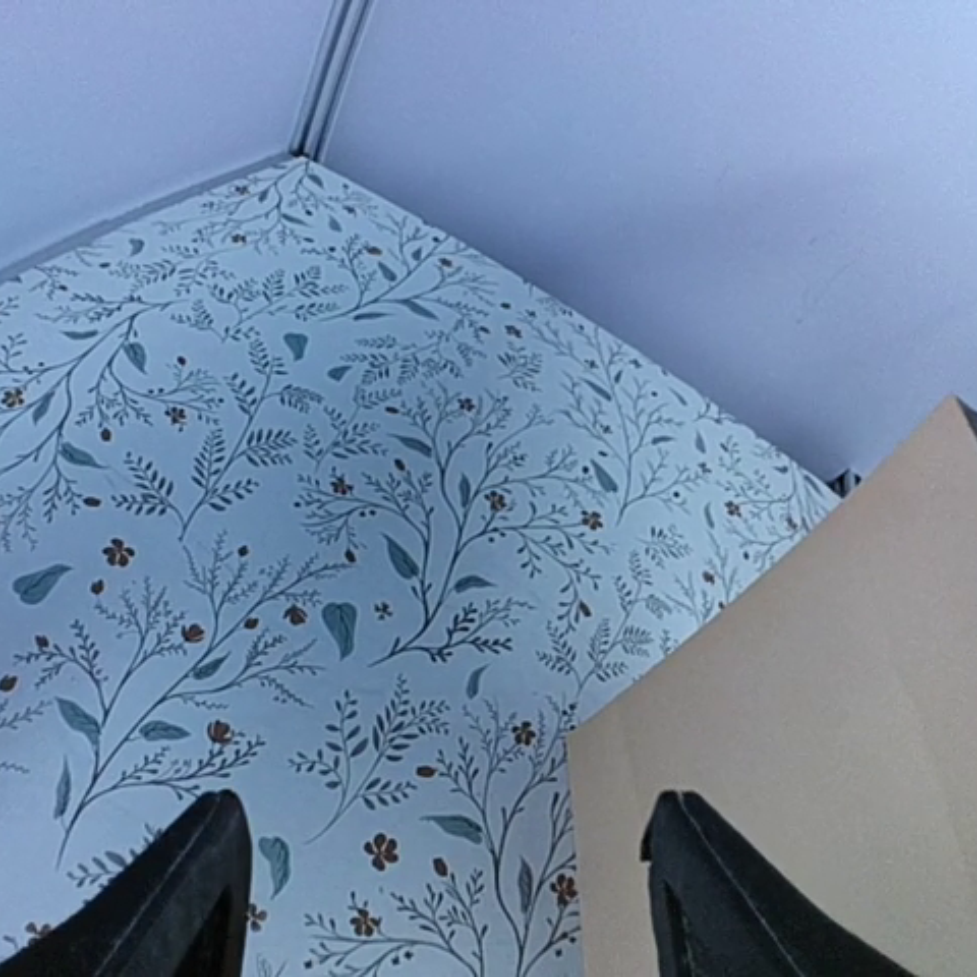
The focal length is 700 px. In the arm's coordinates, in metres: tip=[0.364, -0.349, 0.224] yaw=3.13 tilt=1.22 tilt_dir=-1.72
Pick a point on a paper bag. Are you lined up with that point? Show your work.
Paper bag: pixel (872, 711)
Going straight down, the gripper lands at: (262, 933)
Gap right in the picture: about 0.156 m
Gap up in the picture: about 0.047 m
Picture right, in the arm's axes = (cos(yaw), sin(yaw)) = (cos(3.13), sin(3.13)) = (-1.000, 0.012)
Picture up, in the arm's axes = (-sin(yaw), cos(yaw)) = (-0.012, -1.000)
Move = gap right * picture right + gap up * picture up = 0.156 * (-1.000, 0.012) + 0.047 * (-0.012, -1.000) = (-0.157, -0.045) m
Goal = tip + move = (0.364, -0.349) + (-0.157, -0.045) = (0.207, -0.394) m
Length of the move = sqrt((-0.157)^2 + (-0.045)^2) = 0.163 m
Lined up (within 0.02 m)? 0.163 >= 0.02, so no
